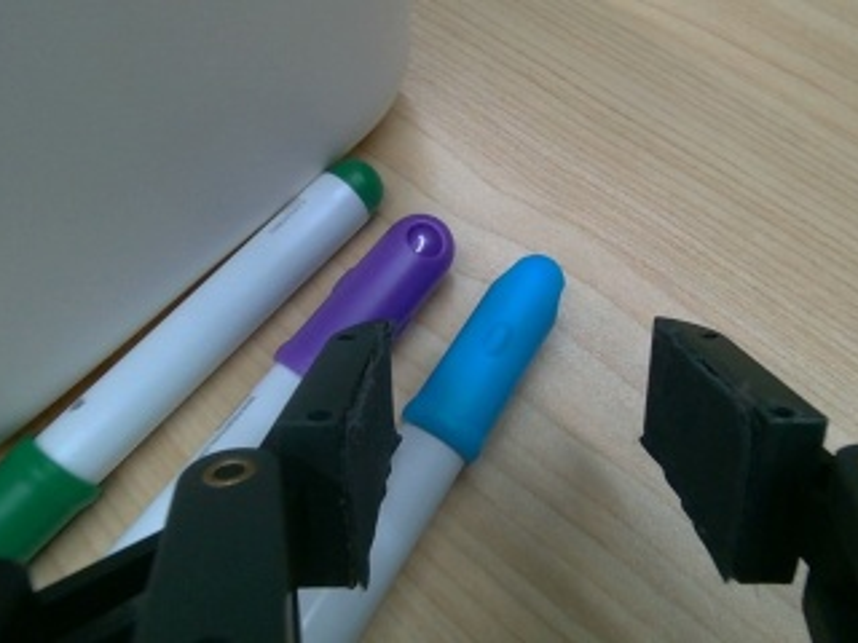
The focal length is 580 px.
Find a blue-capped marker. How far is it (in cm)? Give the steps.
Position in the image: (454, 408)
Edge pixels: (402, 435), (460, 468)
Span in the image = sqrt((460 - 402)**2 + (468 - 435)**2) = 67 px
Physical span ~ 1.3 cm
Distance from the camera = focal length * physical span / span in the image = 580 * 1.3 / 67 = 11.3 cm
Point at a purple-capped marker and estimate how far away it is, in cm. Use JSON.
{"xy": [382, 288], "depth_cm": 12.1}
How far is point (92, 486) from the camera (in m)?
0.110
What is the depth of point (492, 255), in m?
0.141
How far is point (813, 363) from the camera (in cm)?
13.1
